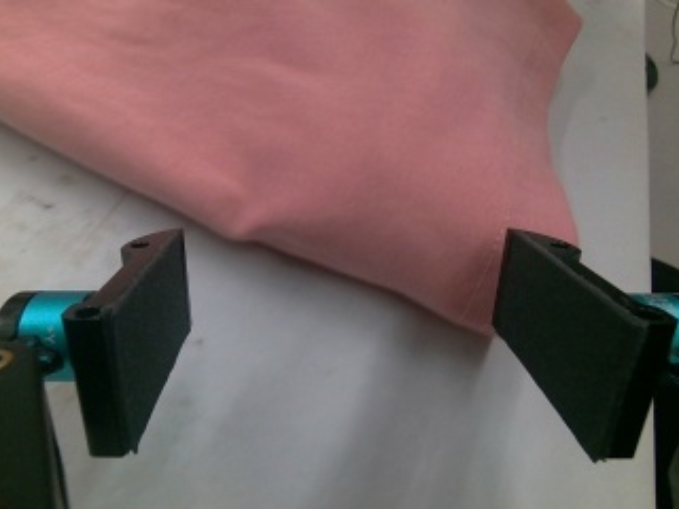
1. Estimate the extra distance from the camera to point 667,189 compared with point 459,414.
108.8cm.
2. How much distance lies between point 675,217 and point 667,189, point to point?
9.2cm.
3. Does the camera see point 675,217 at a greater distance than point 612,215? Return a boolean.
True
